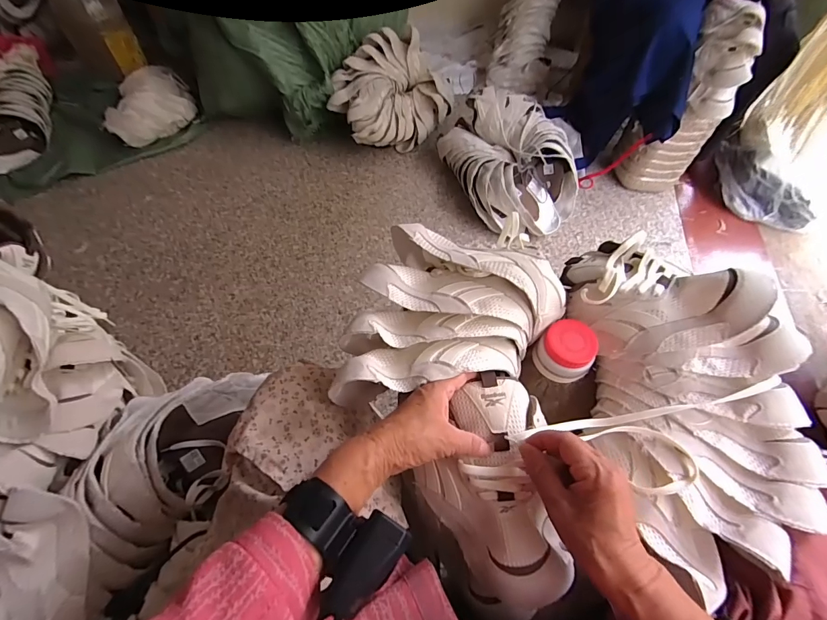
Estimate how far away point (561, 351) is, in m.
0.429
